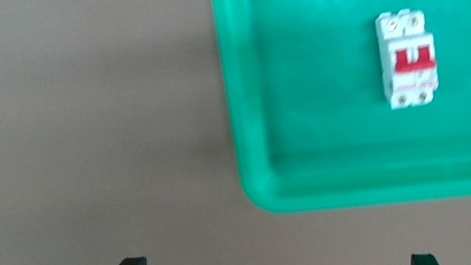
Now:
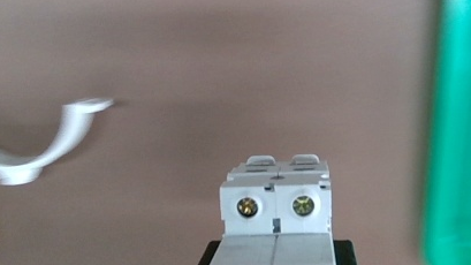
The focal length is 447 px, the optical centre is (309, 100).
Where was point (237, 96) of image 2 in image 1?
[72, 78]
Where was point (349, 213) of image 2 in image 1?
[185, 164]
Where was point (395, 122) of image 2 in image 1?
[203, 82]
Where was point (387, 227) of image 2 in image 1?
[219, 172]
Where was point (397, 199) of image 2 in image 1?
[221, 147]
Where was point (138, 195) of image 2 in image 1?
[12, 173]
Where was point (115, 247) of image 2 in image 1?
[3, 219]
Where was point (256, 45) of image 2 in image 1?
[77, 34]
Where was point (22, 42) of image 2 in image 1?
out of view
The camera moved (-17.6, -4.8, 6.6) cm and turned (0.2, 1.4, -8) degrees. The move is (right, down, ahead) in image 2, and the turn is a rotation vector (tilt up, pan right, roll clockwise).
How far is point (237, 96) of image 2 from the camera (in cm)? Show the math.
Same point in image 1: (72, 78)
Lens distortion: small
Without the rotation = (72, 78) rotated by (-0.2, -1.4, 8) degrees = (63, 45)
Parallax in x = 63 - 237 = -174 px
Pixels from centre = 63 - 309 = -246 px
Depth = (focal length * move right - pixels from centre * move ahead) / parallax = (447 * (-17.6) - (-246) * 6.6) / (-174) = (-7867.2 - (-1623.6)) / (-174) = -6243.6 / (-174) = 35.9 cm
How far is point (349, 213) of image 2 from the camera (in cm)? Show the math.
Same point in image 1: (185, 164)
Lens distortion: small
Without the rotation = (185, 164) rotated by (-0.2, -1.4, 8) degrees = (165, 147)
Parallax in x = 165 - 349 = -184 px
Pixels from centre = 165 - 309 = -144 px
Depth = (focal length * move right - pixels from centre * move ahead) / parallax = (447 * (-17.6) - (-144) * 6.6) / (-184) = (-7867.2 - (-950.4)) / (-184) = -6916.8 / (-184) = 37.6 cm
